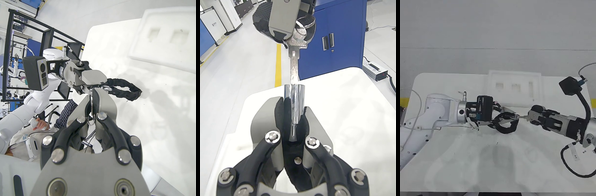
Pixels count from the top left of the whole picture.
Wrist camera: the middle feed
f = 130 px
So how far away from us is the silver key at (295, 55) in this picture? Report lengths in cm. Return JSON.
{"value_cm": 12.1}
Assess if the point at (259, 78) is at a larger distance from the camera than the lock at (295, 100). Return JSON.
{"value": true}
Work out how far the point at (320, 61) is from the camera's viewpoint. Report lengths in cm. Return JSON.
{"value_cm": 118.7}
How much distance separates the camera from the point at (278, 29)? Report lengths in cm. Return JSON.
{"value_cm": 10.9}
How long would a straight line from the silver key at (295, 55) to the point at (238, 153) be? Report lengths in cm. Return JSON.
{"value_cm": 40.9}
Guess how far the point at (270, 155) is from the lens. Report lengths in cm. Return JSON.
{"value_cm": 7.5}
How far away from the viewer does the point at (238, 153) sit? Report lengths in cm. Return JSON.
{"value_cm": 40.0}
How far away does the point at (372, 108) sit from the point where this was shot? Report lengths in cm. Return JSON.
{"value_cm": 43.6}
